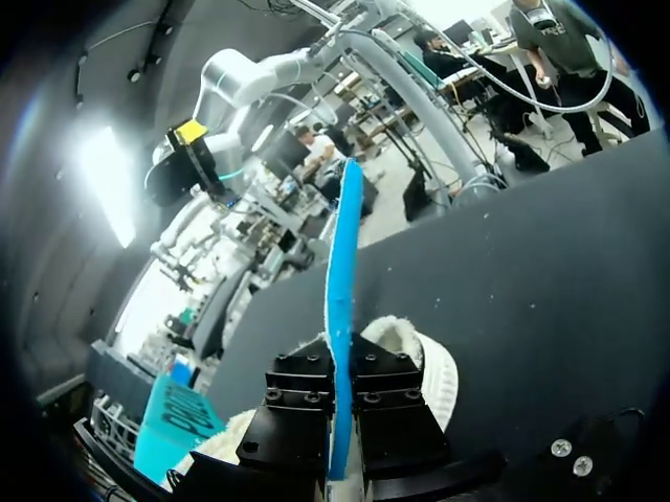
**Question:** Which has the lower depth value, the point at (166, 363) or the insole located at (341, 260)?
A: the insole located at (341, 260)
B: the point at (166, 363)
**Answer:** A

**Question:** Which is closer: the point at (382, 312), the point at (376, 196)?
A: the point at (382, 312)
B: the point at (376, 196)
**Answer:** A

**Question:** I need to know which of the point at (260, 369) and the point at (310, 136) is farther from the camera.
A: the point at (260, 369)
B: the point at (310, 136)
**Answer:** B

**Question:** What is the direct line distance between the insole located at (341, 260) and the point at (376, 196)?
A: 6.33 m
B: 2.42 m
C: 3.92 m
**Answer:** B

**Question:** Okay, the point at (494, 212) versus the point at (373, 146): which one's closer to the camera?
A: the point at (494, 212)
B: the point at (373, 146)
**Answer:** A

